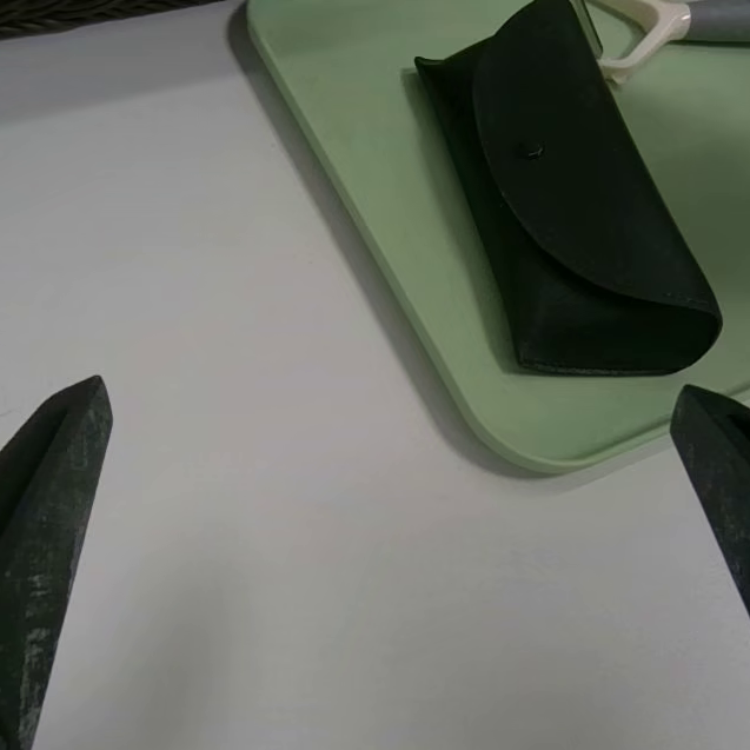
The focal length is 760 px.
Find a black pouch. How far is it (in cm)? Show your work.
Location: (610, 307)
Edge pixels: (484, 244), (646, 166)
Span in the image = sqrt((646 - 484)**2 + (244 - 166)**2) = 180 px
True span ~ 6.8 cm
Distance from the camera = focal length * true span / span in the image = 760 * 6.8 / 180 = 28.7 cm
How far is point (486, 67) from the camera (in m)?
0.308
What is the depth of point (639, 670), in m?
0.245
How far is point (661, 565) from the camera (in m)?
0.262
